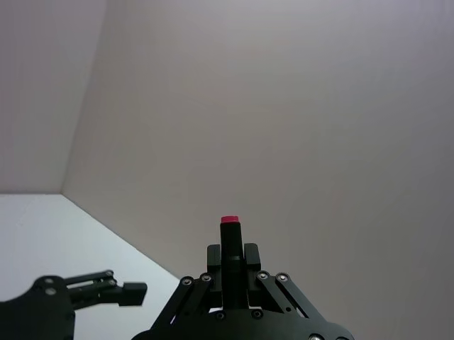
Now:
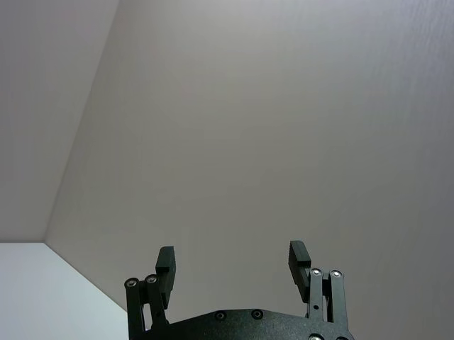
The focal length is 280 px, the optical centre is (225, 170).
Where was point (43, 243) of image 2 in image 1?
[61, 194]
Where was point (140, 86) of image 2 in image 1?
[146, 51]
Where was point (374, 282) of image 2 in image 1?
[343, 235]
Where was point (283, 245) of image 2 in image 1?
[275, 204]
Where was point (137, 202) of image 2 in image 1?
[148, 163]
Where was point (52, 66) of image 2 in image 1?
[59, 28]
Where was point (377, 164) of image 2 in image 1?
[355, 143]
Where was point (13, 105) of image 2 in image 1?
[26, 69]
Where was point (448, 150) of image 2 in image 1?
[412, 136]
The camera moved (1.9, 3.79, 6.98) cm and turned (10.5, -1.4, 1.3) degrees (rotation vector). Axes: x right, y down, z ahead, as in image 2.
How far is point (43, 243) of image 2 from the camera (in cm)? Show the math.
Same point in image 1: (61, 194)
Lens distortion: small
Corrected for the turn = (61, 194) rotated by (-10.5, 1.4, -1.3) degrees = (66, 250)
Shift in x = 66 - 43 = 23 px
Pixels from centre = 66 - 225 = -159 px
Depth = (focal length · move right - pixels from centre · move ahead) / shift = (280 · 1.9 - (-159) · 6.98) / 23 = (532 - (-1109.82)) / 23 = 1641.82 / 23 = 71.4 cm
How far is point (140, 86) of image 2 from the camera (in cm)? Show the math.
Same point in image 1: (146, 51)
Lens distortion: small
Corrected for the turn = (146, 51) rotated by (-10.5, 1.4, -1.3) degrees = (156, 110)
Shift in y = 110 - 86 = 24 px
Pixels from centre = 110 - 170 = -60 px
Depth = (focal length · move down - pixels from centre · move ahead) / shift = (280 · 3.79 - (-60) · 6.98) / 24 = (1061.2 - (-418.8)) / 24 = 1480 / 24 = 61.7 cm
